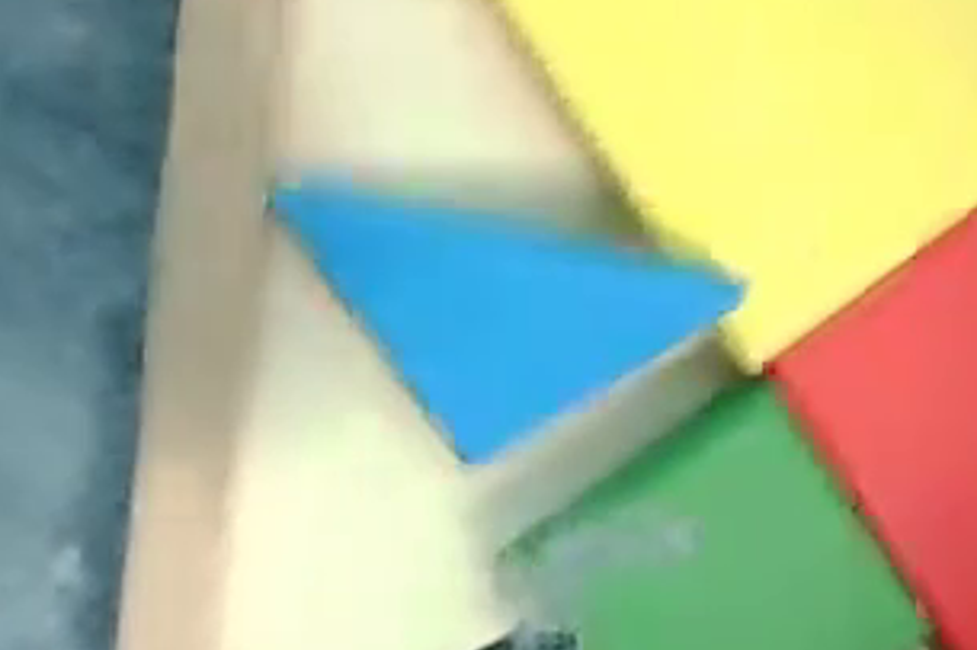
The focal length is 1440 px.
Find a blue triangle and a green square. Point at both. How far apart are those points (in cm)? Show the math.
Blue triangle: pixel (504, 318), depth ~ 14.7 cm
Green square: pixel (719, 577), depth ~ 15.8 cm
Gap in the image plane ~ 3.6 cm
Depth gap = 15.8 - 14.7 = 1.1 cm
Straight-line distance = sqrt(gap in the image plane**2 + depth gap**2) = sqrt(3.6**2 + 1.1**2) = 3.8 cm
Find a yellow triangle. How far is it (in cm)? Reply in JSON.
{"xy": [812, 49], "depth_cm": 14.7}
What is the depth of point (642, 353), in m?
0.150
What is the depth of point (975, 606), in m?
0.163
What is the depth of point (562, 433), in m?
0.160
